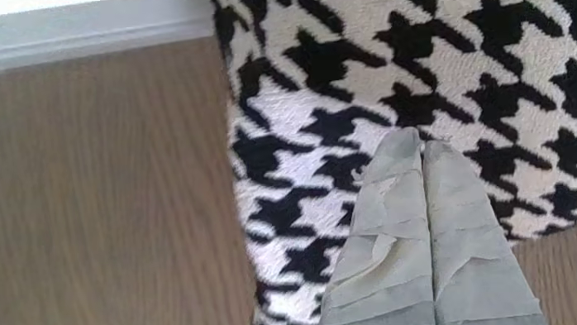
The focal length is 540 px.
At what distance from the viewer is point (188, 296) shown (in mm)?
316

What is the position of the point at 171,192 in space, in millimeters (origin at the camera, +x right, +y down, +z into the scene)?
(-63, 16, 307)

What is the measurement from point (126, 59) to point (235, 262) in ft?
0.406

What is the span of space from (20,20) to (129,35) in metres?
0.043

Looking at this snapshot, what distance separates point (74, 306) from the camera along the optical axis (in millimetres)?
314

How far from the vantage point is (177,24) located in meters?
0.260

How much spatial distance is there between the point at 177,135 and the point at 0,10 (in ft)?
0.320

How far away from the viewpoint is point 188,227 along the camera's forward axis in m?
0.310

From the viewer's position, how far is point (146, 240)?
1.018 ft

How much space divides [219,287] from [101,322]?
0.067 metres

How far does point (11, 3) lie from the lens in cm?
24.0

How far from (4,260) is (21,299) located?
23mm

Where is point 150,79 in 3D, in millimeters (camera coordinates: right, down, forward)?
(-71, -43, 296)

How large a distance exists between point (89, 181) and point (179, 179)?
0.046 m

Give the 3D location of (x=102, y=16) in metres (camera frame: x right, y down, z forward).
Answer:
(-0.080, -0.063, 0.249)

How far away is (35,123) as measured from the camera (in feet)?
0.978

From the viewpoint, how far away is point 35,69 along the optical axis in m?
0.291

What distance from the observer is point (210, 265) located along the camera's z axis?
12.35 inches
